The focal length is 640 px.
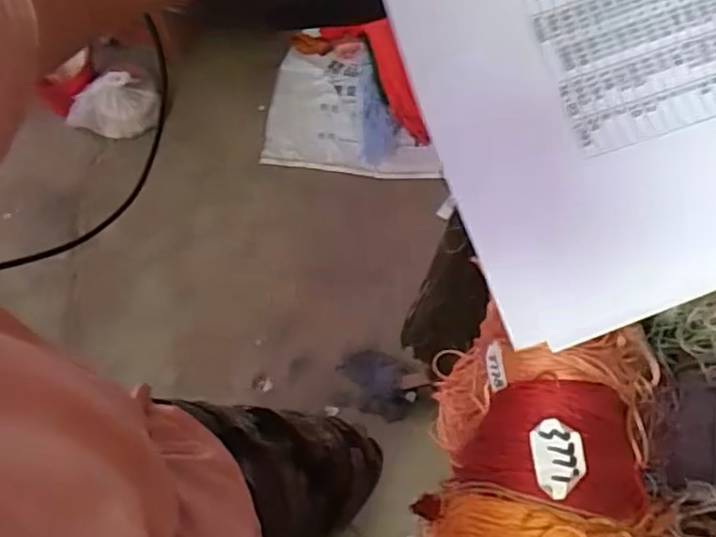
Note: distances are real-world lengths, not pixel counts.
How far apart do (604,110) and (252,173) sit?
4.172ft

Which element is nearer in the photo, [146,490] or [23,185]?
[146,490]

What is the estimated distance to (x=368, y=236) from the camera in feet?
4.70

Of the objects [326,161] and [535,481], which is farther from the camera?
[326,161]

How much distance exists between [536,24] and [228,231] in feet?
3.91

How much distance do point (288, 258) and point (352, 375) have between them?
0.964 ft

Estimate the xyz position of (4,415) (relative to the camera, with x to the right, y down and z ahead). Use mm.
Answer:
(-138, 57, 251)

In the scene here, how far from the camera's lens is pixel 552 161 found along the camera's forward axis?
1.038 feet

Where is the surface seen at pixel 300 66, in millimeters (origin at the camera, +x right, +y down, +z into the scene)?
(-149, -521, 1652)

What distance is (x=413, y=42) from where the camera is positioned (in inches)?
12.95

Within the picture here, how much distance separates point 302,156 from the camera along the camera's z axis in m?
1.54

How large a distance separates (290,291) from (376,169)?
0.36 metres

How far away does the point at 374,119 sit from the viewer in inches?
61.38

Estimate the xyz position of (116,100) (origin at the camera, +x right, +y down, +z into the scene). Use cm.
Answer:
(-54.6, -38.0, 145.5)

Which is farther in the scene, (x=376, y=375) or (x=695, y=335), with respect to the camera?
(x=376, y=375)

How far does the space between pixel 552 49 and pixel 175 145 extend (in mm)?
1406

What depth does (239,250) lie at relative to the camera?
56.91 inches

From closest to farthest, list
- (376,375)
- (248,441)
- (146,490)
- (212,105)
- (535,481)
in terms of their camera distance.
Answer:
(535,481), (146,490), (248,441), (376,375), (212,105)

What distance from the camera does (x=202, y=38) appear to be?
1716 mm

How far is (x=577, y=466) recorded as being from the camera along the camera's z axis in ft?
0.87

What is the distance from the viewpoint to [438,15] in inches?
12.97

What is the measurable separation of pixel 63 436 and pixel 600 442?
0.23 meters

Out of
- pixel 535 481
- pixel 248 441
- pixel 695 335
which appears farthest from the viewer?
pixel 248 441
